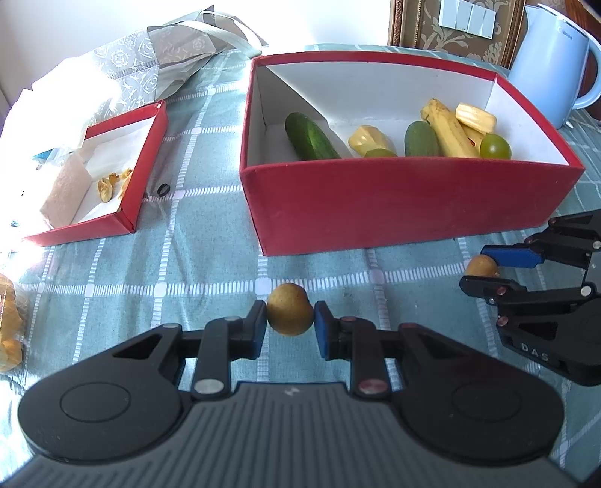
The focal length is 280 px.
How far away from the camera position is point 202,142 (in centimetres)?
31.3

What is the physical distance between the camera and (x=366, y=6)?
501mm

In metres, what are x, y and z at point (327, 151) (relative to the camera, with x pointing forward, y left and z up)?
(0.240, -0.032, 0.077)

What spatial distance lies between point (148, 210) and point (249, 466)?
276mm

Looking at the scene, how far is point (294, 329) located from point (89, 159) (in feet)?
1.258

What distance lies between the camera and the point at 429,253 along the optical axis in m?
0.218

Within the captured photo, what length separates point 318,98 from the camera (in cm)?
29.0

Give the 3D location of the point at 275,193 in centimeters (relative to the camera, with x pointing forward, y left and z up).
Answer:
(16.3, 0.9, 2.6)

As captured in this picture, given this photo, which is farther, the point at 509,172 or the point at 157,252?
the point at 157,252

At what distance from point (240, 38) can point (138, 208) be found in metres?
0.352

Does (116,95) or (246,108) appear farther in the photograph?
(116,95)

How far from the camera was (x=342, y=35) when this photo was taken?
58.5 cm

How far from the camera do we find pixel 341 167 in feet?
0.486

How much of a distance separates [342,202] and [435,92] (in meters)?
0.235

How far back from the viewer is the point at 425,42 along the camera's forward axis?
20.09 inches

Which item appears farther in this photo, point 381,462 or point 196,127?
point 196,127

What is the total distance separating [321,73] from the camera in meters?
0.262

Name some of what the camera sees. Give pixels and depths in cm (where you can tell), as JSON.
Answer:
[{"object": "banana", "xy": [447, 130], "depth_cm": 24.0}, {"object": "small round tan fruit", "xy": [290, 314], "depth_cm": 14.1}, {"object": "big red box", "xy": [394, 203], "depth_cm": 17.6}, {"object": "pale blue kettle", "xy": [552, 56]}, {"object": "shallow red lid", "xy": [132, 188], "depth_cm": 24.5}]
